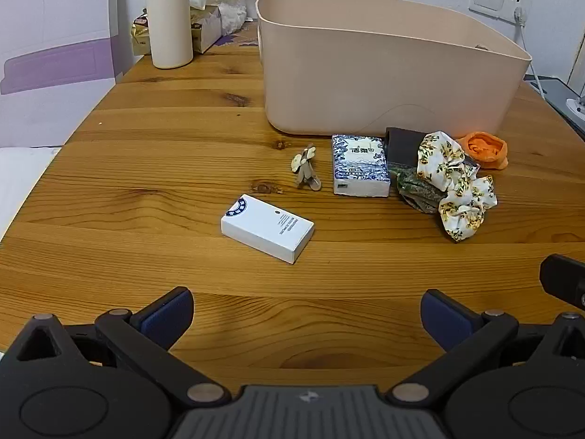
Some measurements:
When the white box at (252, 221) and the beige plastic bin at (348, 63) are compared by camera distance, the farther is the beige plastic bin.
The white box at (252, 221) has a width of 3.4 centimeters.
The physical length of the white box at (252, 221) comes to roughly 6.2 centimeters.
